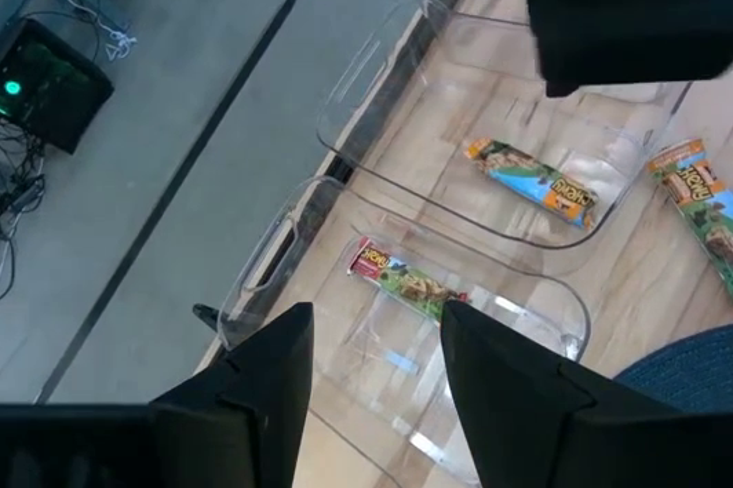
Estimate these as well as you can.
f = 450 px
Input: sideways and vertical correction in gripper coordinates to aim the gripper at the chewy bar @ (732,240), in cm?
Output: Right by 27.4 cm, then down by 5.0 cm.
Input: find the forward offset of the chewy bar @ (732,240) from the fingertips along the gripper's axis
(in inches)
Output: Approx. 8.1 in.
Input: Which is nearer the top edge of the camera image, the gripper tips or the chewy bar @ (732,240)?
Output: The chewy bar @ (732,240).
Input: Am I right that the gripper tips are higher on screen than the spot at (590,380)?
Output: Yes.
